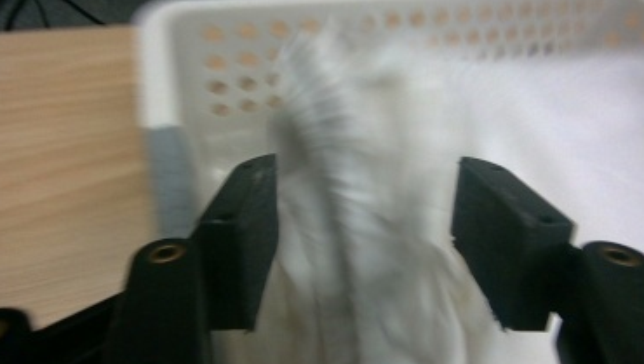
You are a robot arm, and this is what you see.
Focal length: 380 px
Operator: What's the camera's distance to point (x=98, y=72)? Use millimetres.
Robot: Point (x=98, y=72) lies at roughly 235 millimetres from the camera.
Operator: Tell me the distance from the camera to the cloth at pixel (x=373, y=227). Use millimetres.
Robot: From the look of it, the cloth at pixel (x=373, y=227) is 151 millimetres from the camera.
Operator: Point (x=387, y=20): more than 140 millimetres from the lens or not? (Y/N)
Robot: Y.
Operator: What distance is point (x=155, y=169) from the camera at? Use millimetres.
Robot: Seen from the camera, point (x=155, y=169) lies at a depth of 114 millimetres.
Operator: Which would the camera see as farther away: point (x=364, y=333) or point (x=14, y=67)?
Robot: Of point (x=364, y=333) and point (x=14, y=67), the camera is farther from point (x=14, y=67).
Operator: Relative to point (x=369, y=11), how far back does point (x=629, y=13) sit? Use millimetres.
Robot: From the camera, point (x=629, y=13) is more distant than point (x=369, y=11) by 48 millimetres.
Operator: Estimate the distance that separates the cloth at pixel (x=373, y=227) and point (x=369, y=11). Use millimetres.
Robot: distance from the cloth at pixel (x=373, y=227) to point (x=369, y=11) is roughly 107 millimetres
